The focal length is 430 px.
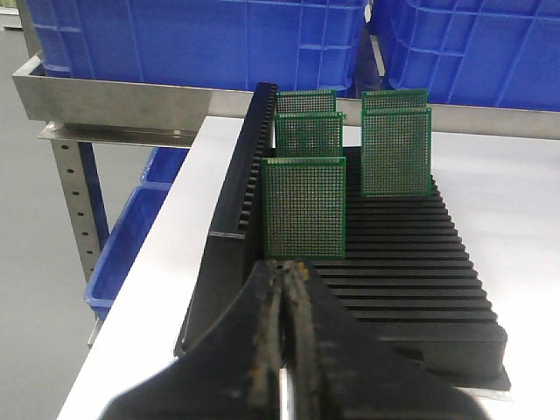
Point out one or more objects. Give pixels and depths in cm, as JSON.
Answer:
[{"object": "black slotted rack", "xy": [411, 290], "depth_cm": 28.6}]

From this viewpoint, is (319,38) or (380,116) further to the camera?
(319,38)

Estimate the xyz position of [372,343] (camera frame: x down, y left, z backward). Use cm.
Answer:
(2.6, -1.6, -7.4)

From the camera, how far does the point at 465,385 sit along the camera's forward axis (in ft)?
0.866

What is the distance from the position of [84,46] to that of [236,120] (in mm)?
209

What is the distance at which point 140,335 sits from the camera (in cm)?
28.3

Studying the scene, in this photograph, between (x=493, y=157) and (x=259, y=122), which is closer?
(x=259, y=122)

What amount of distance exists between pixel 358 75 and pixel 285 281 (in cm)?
55.4

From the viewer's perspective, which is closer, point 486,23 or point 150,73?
point 486,23

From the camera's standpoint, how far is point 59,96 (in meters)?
0.578

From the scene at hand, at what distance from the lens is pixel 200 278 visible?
0.746 feet

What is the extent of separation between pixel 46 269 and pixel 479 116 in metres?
1.299

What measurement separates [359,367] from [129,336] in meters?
0.253

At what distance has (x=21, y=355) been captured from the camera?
1.095m

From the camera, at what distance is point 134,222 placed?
3.143ft

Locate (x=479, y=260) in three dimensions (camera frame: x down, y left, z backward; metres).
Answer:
(0.059, -0.168, -0.366)

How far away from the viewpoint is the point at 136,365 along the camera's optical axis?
0.873ft

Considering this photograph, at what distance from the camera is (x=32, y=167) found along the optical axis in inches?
71.64
